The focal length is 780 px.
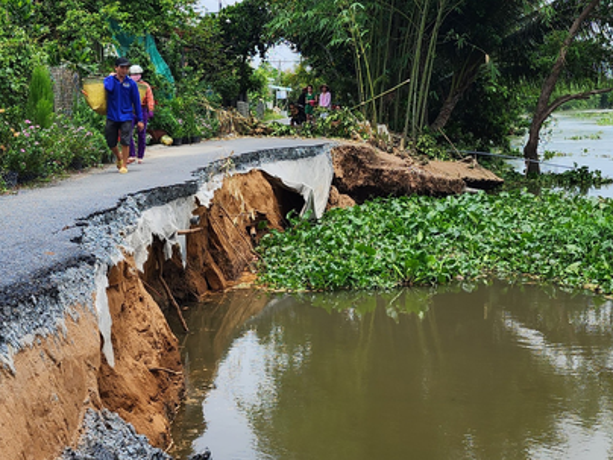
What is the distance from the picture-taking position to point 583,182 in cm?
2163

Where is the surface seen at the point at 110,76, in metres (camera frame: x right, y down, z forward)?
(-2.67, -2.08, 10.39)

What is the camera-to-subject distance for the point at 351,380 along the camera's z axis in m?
6.91

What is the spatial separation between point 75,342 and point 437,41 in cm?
1745

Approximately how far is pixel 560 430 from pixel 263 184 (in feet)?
24.3

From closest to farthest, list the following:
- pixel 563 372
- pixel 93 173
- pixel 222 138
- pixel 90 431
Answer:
pixel 90 431, pixel 563 372, pixel 93 173, pixel 222 138

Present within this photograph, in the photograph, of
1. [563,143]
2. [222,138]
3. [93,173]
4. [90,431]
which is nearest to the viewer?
[90,431]

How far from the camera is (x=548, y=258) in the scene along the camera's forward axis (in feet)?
35.7

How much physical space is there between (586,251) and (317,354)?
5055 mm

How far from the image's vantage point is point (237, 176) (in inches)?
451

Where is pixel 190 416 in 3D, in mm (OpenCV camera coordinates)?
(-927, 1487, 6130)

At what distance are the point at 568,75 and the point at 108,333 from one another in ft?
59.7

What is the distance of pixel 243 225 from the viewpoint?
1129 cm

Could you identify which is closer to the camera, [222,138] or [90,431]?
[90,431]

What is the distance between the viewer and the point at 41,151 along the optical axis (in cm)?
1007

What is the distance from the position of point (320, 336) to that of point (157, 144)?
31.0 ft

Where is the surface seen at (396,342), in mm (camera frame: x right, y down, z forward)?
(915, 1147, 7986)

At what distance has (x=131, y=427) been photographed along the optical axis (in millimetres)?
4531

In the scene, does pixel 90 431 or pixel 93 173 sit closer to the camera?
pixel 90 431

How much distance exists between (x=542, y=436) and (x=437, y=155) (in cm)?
1391

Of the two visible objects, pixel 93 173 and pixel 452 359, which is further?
pixel 93 173

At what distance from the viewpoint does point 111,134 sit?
10.7 metres

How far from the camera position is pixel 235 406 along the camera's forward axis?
632 centimetres
